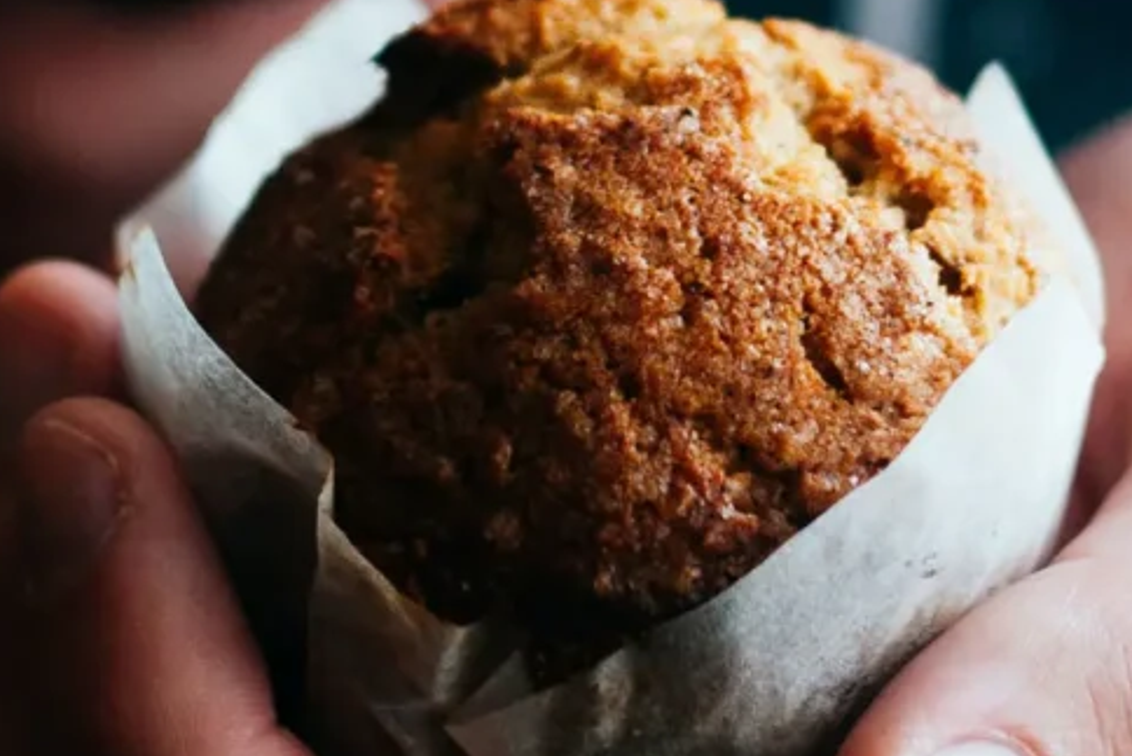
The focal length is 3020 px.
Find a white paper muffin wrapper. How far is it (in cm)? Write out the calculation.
Location: (672, 691)
Opposite edges: (134, 396), (1030, 569)
Size in the image = sqrt((1030 - 134)**2 + (569 - 396)**2) = 913 px
True size ~ 7.5 cm
Depth = focal length * true size / size in the image = 3020 * 7.5 / 913 = 24.8 cm
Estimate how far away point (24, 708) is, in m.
0.266
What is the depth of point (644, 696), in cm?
24.2
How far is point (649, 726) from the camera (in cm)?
24.3
